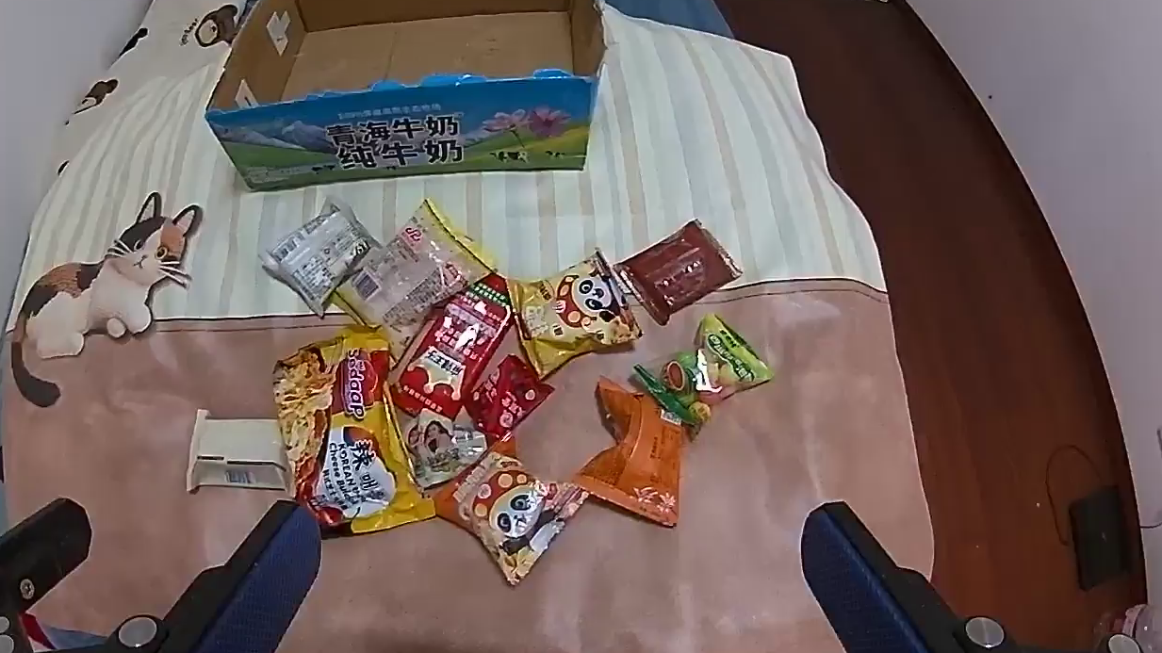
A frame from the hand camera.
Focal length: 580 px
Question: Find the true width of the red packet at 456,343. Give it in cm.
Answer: 6.0 centimetres

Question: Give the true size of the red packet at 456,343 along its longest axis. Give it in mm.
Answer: 134 millimetres

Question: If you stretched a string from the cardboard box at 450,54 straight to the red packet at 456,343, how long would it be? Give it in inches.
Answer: 12.6 inches

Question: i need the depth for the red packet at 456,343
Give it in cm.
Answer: 46.1 centimetres

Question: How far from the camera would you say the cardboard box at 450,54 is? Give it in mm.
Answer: 553 millimetres

